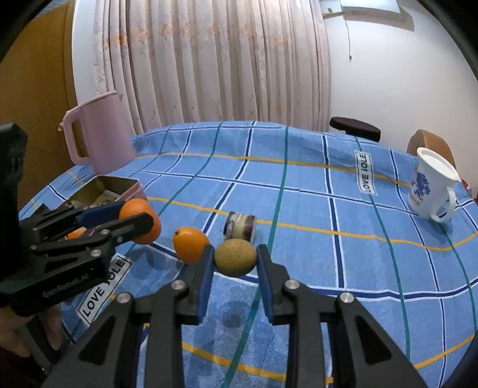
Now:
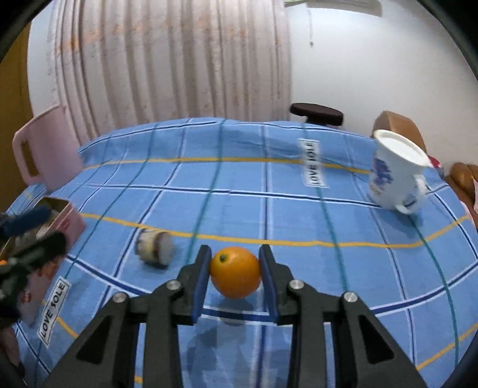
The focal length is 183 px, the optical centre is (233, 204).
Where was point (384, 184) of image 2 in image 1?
[423, 195]
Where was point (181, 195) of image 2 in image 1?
[254, 188]
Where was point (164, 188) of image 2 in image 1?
[235, 181]
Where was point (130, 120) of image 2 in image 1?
[177, 118]
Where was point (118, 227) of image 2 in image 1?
[192, 211]
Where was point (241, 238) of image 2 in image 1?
[316, 228]
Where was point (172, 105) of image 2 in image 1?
[218, 108]
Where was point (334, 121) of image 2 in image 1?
[372, 137]
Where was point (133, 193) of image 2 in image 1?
[202, 182]
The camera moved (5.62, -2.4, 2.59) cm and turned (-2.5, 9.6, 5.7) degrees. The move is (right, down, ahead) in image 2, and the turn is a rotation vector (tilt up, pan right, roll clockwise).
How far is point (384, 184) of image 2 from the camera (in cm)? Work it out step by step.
Same point in image 1: (423, 195)
Lens distortion: too large to triangulate
Estimated depth ≈ 19.0 cm
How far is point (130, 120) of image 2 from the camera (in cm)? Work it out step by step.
Same point in image 1: (177, 118)
Lens distortion: too large to triangulate
Estimated depth ≈ 90.6 cm
